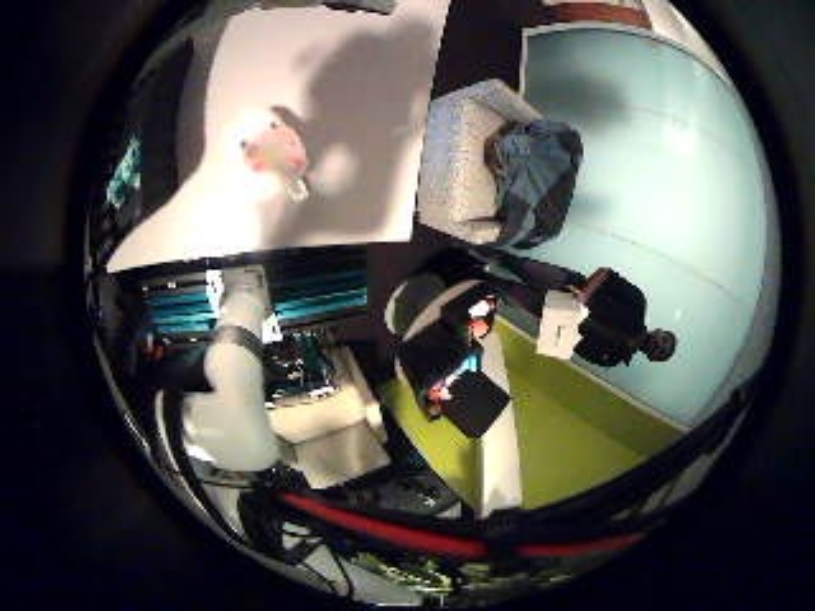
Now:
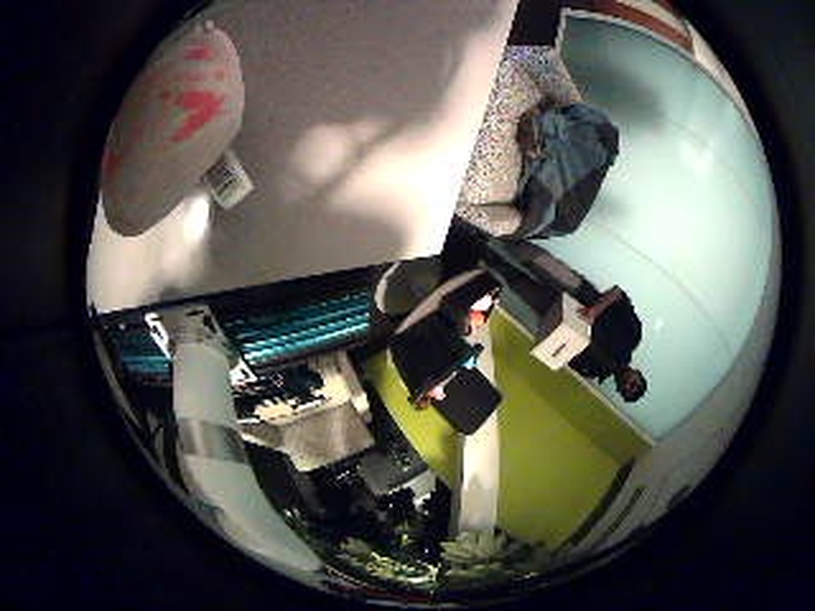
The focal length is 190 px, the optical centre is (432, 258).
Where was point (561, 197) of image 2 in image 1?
[537, 204]
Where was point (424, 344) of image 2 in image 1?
[425, 345]
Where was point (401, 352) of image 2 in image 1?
[407, 357]
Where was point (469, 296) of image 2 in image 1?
[465, 302]
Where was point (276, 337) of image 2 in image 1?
[302, 298]
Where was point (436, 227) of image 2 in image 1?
[403, 220]
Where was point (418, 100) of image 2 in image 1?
[380, 151]
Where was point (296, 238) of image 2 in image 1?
[324, 220]
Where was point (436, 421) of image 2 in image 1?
[454, 440]
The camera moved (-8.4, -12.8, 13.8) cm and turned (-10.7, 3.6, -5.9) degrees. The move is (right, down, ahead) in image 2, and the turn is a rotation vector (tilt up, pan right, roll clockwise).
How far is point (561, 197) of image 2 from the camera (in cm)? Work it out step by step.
Same point in image 1: (537, 204)
Lens distortion: too large to triangulate
Estimated depth ≈ 89.0 cm
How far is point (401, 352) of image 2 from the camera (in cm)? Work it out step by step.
Same point in image 1: (407, 357)
Lens distortion: too large to triangulate
Estimated depth ≈ 82.3 cm
